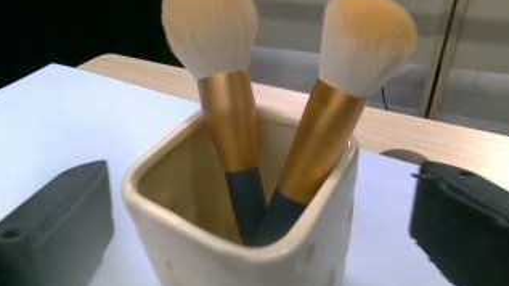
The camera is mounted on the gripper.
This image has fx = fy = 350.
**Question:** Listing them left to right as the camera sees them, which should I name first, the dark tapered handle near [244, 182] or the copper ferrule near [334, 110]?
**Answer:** The dark tapered handle.

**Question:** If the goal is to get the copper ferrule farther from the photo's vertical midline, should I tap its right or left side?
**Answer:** Left.

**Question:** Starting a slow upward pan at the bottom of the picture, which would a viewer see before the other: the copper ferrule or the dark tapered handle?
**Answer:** The dark tapered handle.

